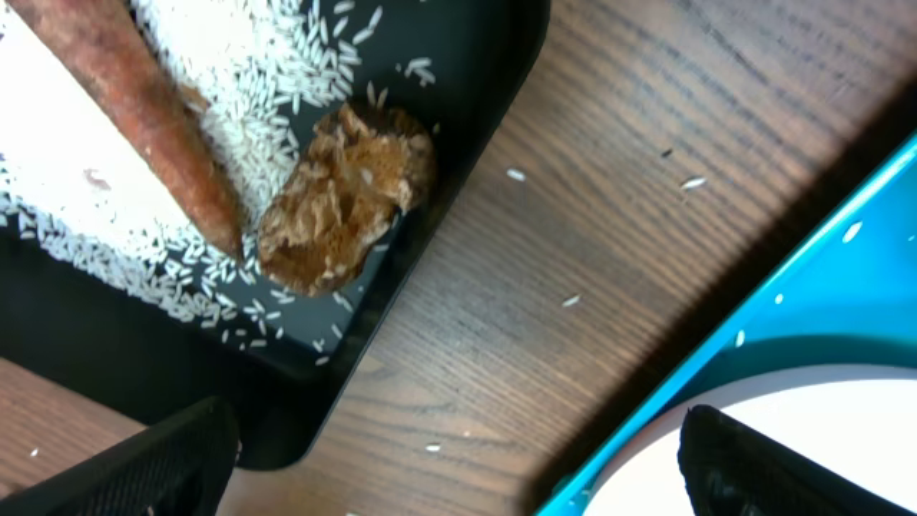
> Turning the picture 90 degrees clockwise into portrait, which half would hold the sausage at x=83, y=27, the bottom or top?
top
> Would the sausage survive a crop that discards everything to the right of the gripper?
yes
